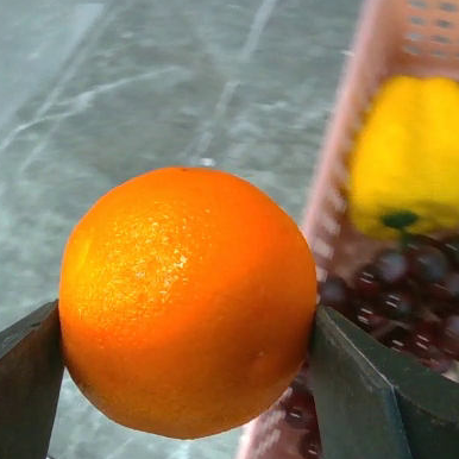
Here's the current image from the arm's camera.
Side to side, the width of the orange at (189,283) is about 66 millimetres.
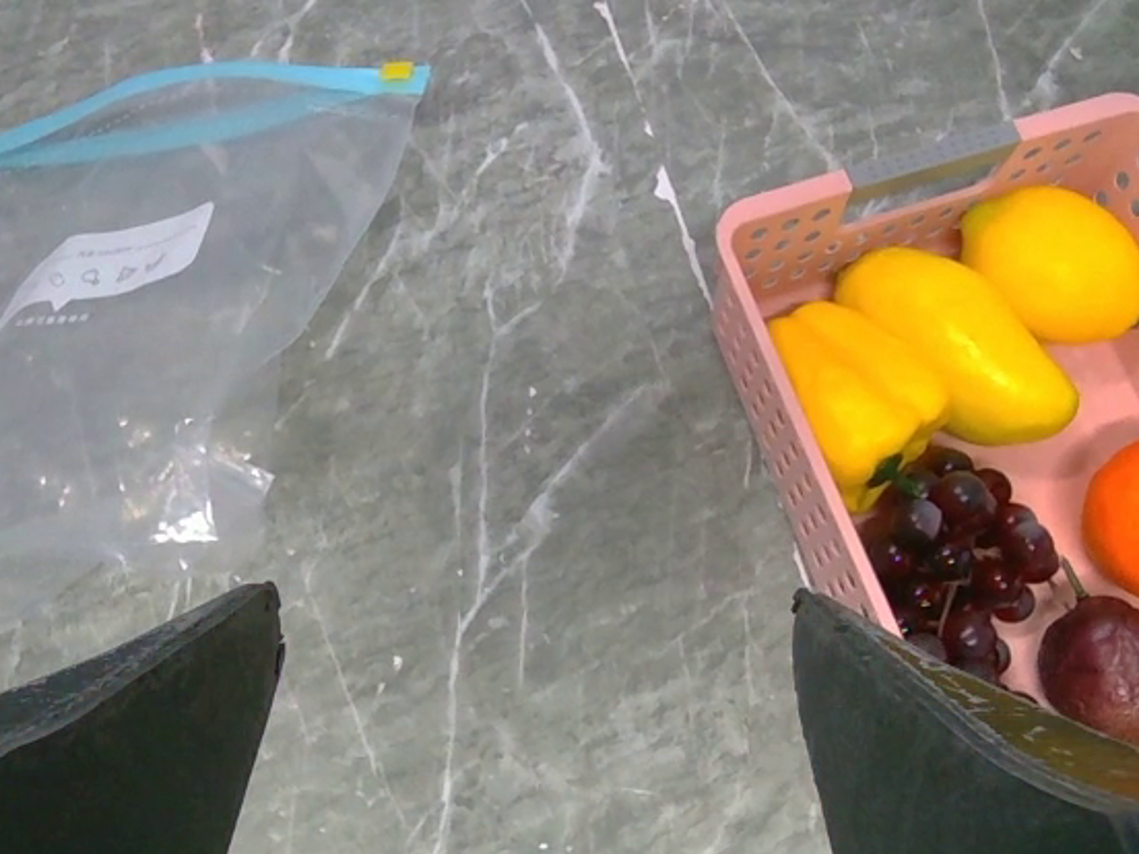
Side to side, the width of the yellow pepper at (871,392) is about 56 millimetres.
